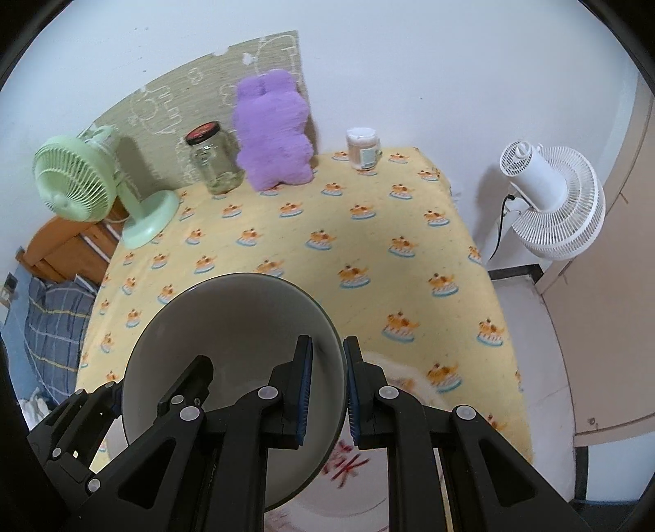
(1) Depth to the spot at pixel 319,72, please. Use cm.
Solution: 34.0 cm
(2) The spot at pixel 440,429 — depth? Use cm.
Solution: 6.3 cm
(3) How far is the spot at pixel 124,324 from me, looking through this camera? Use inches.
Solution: 12.7 in
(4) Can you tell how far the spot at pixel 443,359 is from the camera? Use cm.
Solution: 24.3 cm
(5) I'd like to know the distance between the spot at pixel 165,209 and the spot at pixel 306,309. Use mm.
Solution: 492 mm
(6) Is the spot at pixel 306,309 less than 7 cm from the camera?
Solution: no
